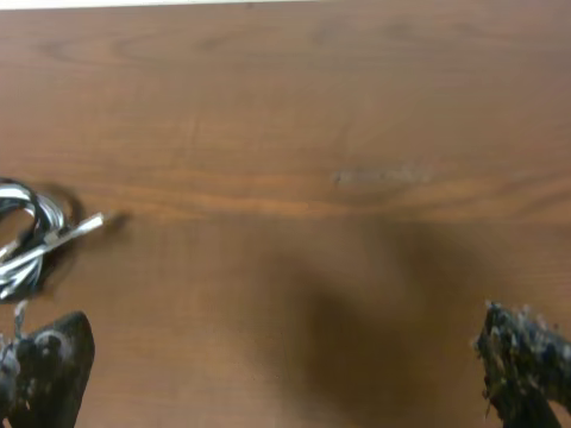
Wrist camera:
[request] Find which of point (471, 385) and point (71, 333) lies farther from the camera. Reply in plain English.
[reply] point (471, 385)
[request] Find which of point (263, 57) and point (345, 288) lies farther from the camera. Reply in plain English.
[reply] point (263, 57)
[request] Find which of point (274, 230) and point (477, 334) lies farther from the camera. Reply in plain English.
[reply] point (274, 230)
